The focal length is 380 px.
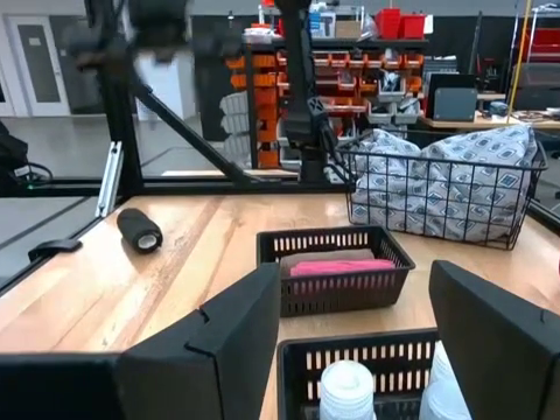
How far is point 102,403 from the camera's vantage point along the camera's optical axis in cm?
3.8

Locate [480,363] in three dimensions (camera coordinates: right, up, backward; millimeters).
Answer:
(42, -32, -75)

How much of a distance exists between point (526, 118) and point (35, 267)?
2.73 m

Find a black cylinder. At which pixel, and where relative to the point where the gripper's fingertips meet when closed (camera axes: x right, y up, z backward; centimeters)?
[139,228], offset (-21.3, -0.5, -43.4)

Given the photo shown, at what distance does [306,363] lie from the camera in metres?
0.27

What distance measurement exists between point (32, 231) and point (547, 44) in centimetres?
592.0

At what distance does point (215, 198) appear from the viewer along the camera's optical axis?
75.7 cm

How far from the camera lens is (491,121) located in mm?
2249

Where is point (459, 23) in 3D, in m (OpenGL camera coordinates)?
(2.224, 2.314, -4.497)

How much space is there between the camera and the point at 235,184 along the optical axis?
30.84 inches

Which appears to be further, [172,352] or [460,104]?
[460,104]

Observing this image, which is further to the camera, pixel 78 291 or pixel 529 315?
pixel 78 291

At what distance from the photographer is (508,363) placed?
0.07 m

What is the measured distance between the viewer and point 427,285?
42.3 cm

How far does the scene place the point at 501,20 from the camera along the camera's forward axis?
443.0cm

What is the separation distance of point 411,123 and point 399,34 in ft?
1.82

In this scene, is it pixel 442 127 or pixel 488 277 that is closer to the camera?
pixel 488 277

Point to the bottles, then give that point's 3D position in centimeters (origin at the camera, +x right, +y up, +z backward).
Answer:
(345, 391), at (3.9, -10.6, -21.5)

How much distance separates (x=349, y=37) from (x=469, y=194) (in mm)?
2177
